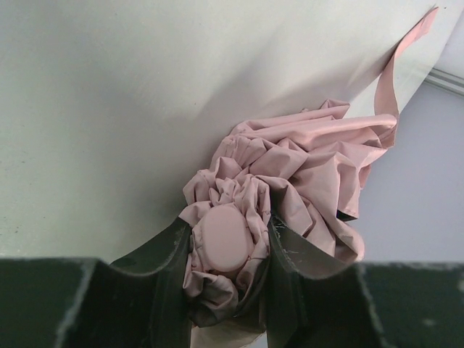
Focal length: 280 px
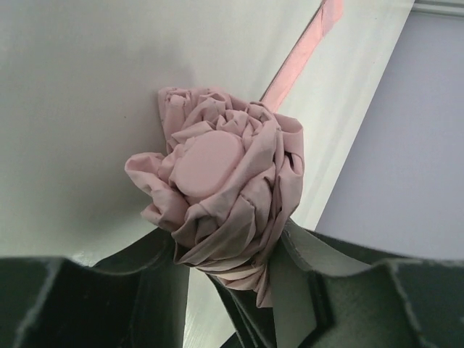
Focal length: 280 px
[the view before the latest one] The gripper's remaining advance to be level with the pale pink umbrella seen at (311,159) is 1.0 inches.
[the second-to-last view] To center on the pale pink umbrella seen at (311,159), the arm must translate right.
